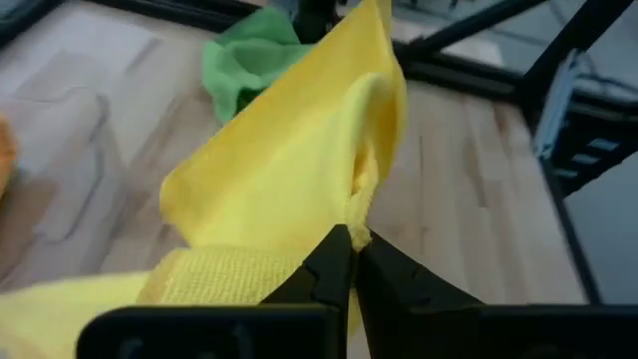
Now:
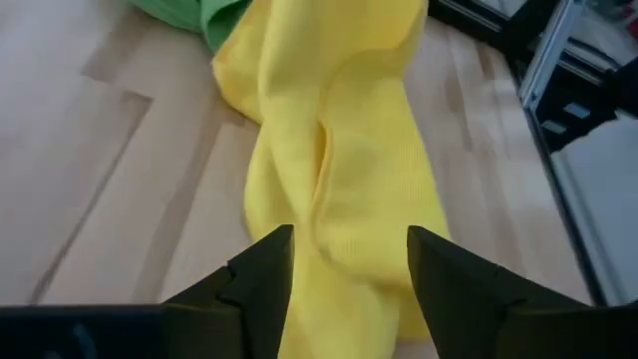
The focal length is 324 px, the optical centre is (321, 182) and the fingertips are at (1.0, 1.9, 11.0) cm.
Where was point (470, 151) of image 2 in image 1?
[484, 206]
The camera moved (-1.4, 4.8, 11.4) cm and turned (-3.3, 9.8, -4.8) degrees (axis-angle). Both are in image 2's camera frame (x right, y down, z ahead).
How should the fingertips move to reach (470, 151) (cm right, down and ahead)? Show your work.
Match in image 1: (484, 206)
Lens distortion: small
Without the rotation = (484, 206) rotated by (3.3, -9.8, 4.8) degrees = (418, 197)
Parallax in x = 418 - 470 = -52 px
Pixels from centre = 418 - 321 = 97 px
Depth = (focal length × move right - pixels from centre × move ahead) / parallax = (324 × (-1.4) - 97 × 11.4) / (-52) = (-453.6 - 1105.8) / (-52) = -1559.4 / (-52) = 30.0 cm
Right of the camera = (x - centre x) × depth / focal length = (470 - 321) × 30.0 / 324 = 13.8 cm
Down from the camera = (y - centre y) × depth / focal length = (151 - 182) × 30.0 / 324 = -2.9 cm
Offset = (right, down, depth) - fingertips = (13.8, -2.9, 30.0) - (1.0, 1.9, 11.0) = (12.8, -4.8, 19.0) cm
Is that point where the fingertips would close? no
